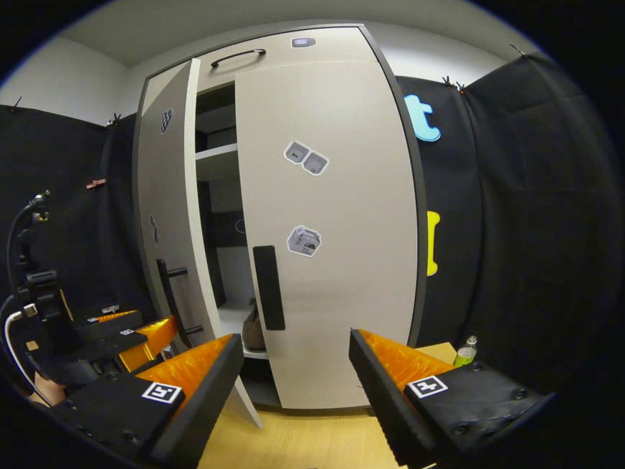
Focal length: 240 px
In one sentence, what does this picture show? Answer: It shows a wide-angle view from a gripper facing a tall, light-coloured cabinet whose left door is ajar.
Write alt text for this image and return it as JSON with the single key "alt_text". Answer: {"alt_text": "Fisheye view of a gripper in front of a tall, pale cabinet with one door partly open, flanked by black curtains."}
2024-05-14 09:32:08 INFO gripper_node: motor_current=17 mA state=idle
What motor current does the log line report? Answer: 17 mA
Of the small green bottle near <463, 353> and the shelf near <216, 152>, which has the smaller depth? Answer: the shelf
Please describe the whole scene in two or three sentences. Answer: A tall, pale cabinet with dark handles and a few stickers stands in the middle of the view, with its left door partly open to show shelves inside. Black fabric hangs on both sides, with a blue letter-like shape and a yellow shape on the right. Two dark gripper fingers with orange parts and square markers reach in from the bottom, above a light wooden floor.
